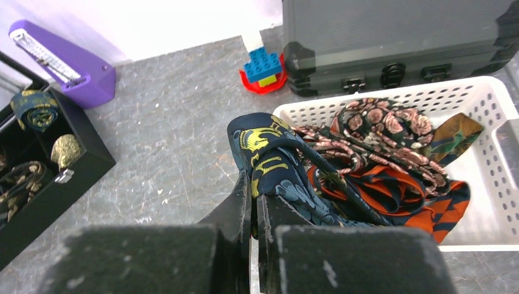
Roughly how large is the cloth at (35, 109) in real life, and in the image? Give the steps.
True span ≈ 8.9 cm
Edge pixels: (26, 90), (45, 129)
Span in the image = √((45 - 26)² + (129 - 90)²) = 43 px
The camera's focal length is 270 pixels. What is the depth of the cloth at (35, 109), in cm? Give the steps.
Distance = focal length · true span / span in the image = 270 · 8.9 / 43 = 55.9 cm
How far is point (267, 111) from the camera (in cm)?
50.2
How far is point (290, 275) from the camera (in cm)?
3.1
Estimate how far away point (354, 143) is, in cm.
35.7
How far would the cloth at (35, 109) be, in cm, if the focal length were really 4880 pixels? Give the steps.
Distance = focal length · true span / span in the image = 4880 · 8.9 / 43 = 1010.0 cm
